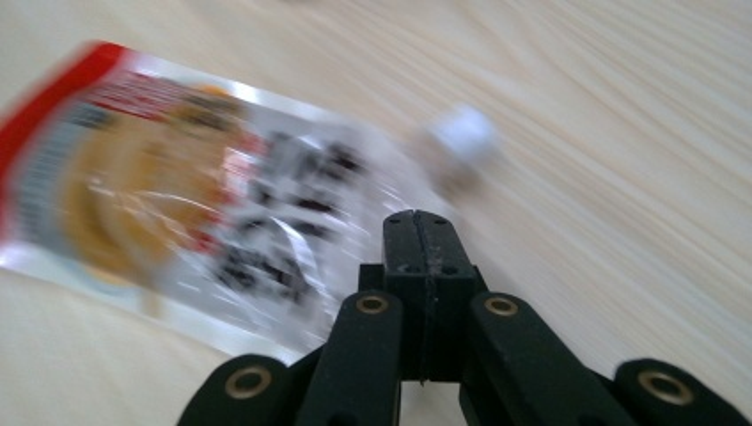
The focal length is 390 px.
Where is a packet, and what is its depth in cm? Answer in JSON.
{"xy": [199, 196], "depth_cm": 14.1}
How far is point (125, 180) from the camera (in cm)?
14.5
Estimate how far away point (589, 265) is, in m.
0.131
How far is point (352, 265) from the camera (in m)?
0.133
